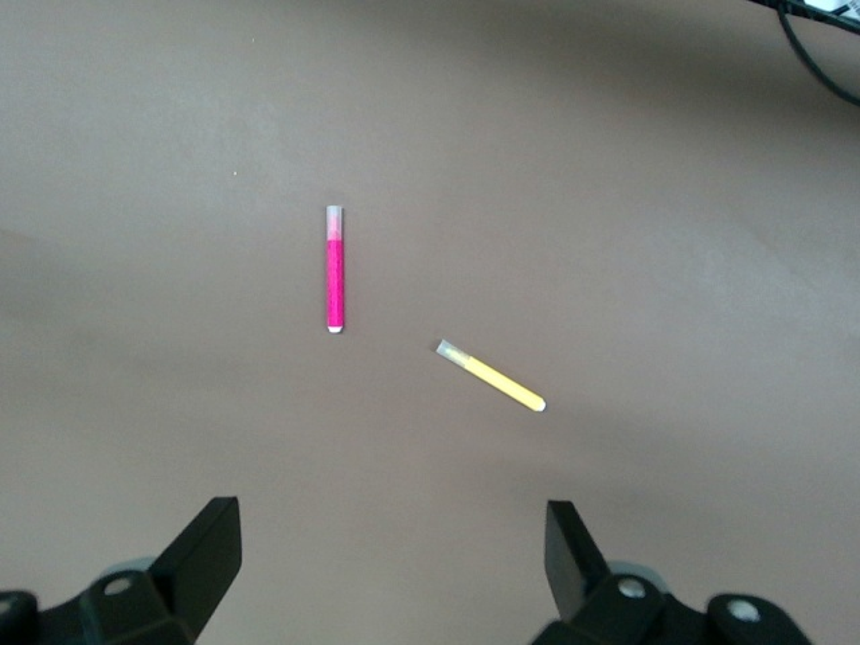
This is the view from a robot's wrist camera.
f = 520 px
Quick one, camera's view: which side of the yellow pen at <458, 356> is farther from the gripper, right or left? Return JSON.
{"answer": "right"}
If the photo is trimmed a little at a time from the top, which of the yellow pen at <458, 356> or the magenta-pink pen at <336, 211> gets cut off first? Return JSON.
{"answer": "the magenta-pink pen"}
